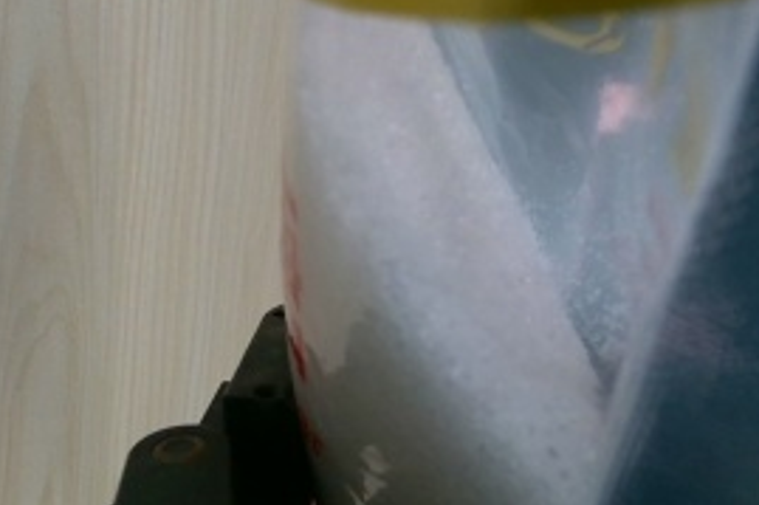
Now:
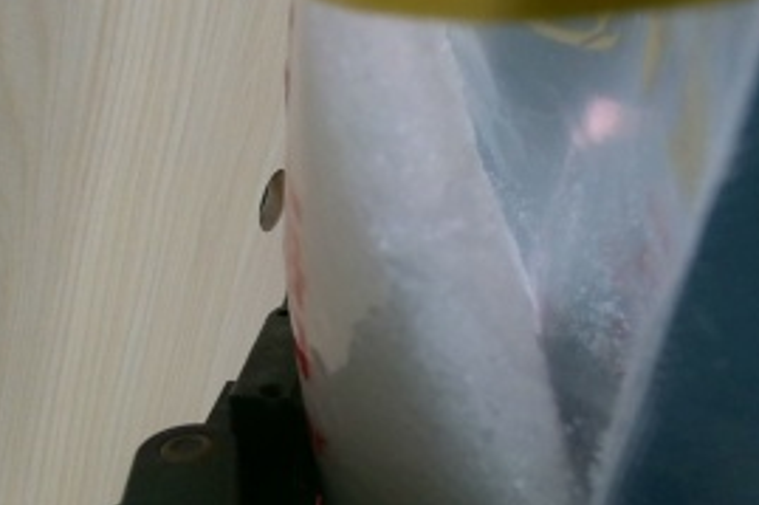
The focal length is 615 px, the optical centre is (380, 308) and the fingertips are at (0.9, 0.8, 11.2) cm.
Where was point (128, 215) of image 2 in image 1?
[175, 257]
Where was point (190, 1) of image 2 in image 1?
[208, 46]
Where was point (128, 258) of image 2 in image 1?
[180, 298]
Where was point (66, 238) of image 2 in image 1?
[122, 285]
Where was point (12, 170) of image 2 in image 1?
[68, 226]
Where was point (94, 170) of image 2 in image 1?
[140, 217]
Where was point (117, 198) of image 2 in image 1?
[163, 242]
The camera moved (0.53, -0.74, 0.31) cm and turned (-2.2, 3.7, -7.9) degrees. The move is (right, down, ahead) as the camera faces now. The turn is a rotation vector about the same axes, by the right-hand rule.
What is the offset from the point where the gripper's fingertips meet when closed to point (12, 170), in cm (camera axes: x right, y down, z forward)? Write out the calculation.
Same point in image 1: (68, 226)
Lens distortion: small
Without the rotation = (68, 226) rotated by (2.2, -3.7, 7.9) degrees = (31, 152)
Disparity in x = 31 - 12 = 19 px
Pixels from centre = 31 - 380 = -349 px
Depth = (focal length * move right - pixels from centre * move ahead) / disparity = (615 * 0.53 - (-349) * 0.31) / 19 = (325.95 - (-108.19)) / 19 = 434.14 / 19 = 22.8 cm
Right of the camera ≈ -13.8 cm
Down from the camera ≈ -5.2 cm
From the fingertips = (right, down, depth) - fingertips = (-13.8, -5.2, 22.8) - (0.9, 0.8, 11.2) = (-14.7, -6.0, 11.6) cm
Between the fingers? no
